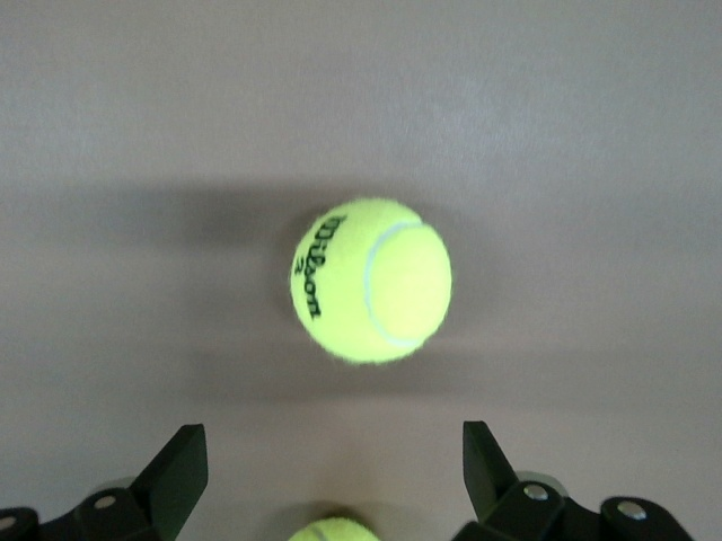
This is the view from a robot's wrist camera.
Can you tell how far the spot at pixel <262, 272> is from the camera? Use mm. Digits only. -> 216
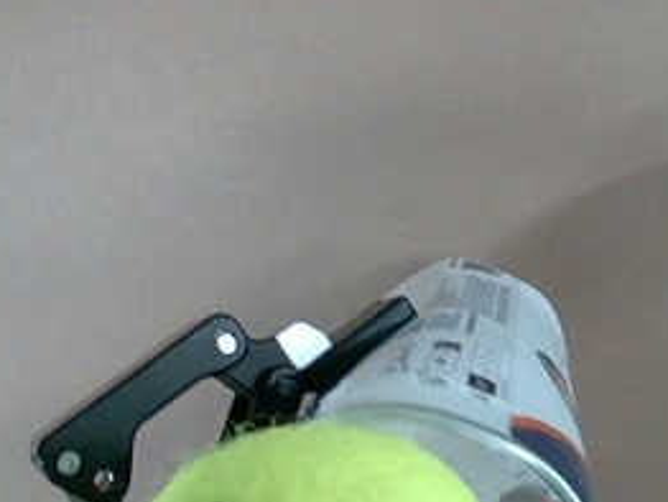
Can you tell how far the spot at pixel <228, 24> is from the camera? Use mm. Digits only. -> 439
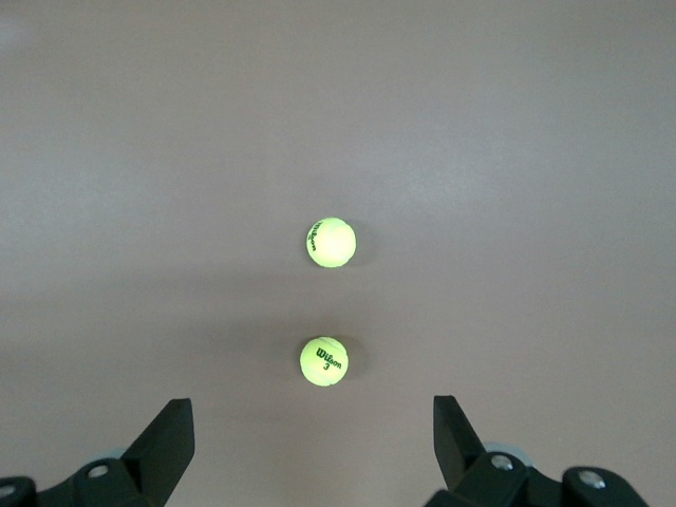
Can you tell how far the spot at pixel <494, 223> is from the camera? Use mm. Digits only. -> 581
